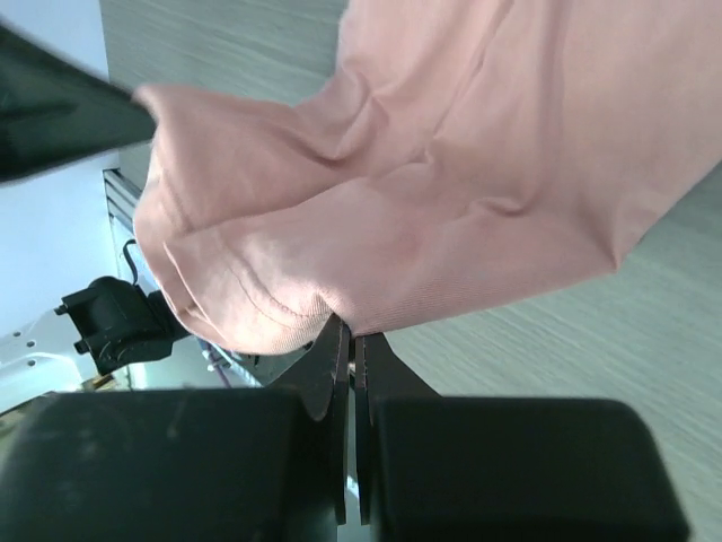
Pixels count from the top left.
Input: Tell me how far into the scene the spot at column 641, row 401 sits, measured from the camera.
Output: 22.4 centimetres
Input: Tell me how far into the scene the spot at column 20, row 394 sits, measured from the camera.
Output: 37.8 centimetres
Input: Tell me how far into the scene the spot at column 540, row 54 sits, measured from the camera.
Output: 20.1 centimetres
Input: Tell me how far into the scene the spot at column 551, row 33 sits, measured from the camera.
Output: 19.6 centimetres
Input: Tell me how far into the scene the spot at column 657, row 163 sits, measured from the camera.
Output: 18.7 centimetres
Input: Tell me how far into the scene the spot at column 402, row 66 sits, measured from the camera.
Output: 24.9 centimetres
